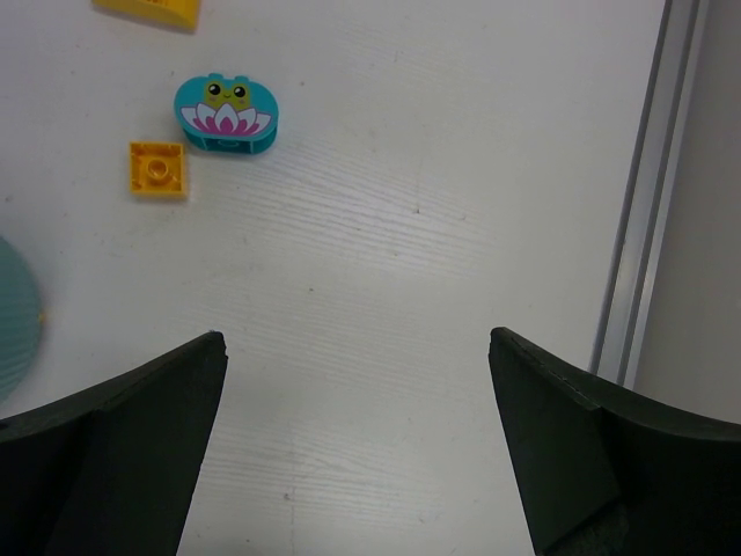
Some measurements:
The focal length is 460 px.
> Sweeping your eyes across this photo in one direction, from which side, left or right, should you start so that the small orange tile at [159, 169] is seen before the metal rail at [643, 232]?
left
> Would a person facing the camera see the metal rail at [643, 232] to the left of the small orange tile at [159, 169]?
yes
